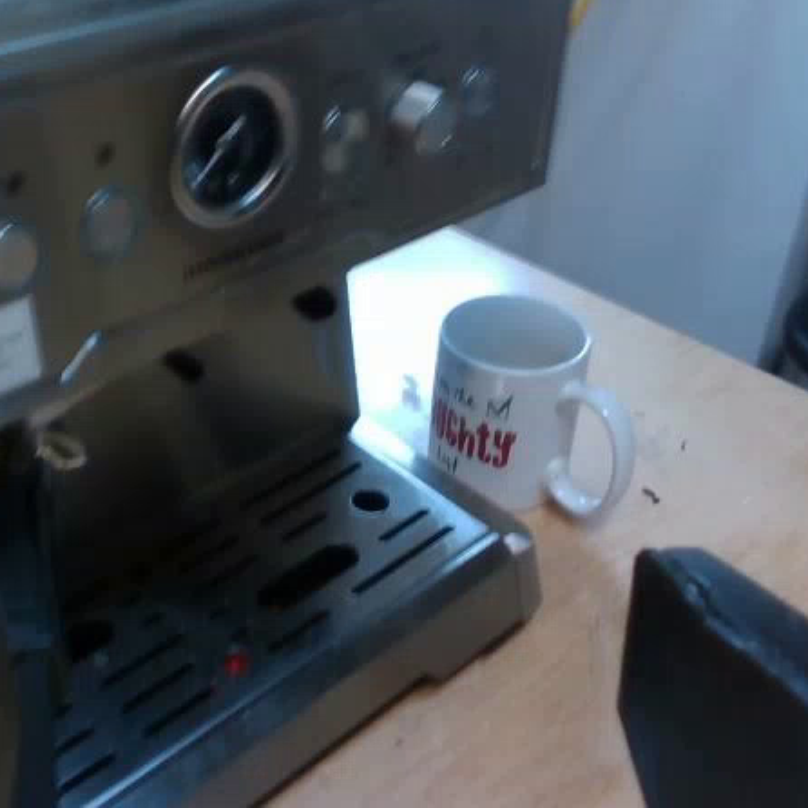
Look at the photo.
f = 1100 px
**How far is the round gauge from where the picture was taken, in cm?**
31 cm from the camera.

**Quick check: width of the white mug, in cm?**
Best guess: 10 cm.

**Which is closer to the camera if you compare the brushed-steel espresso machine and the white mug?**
That would be the brushed-steel espresso machine.

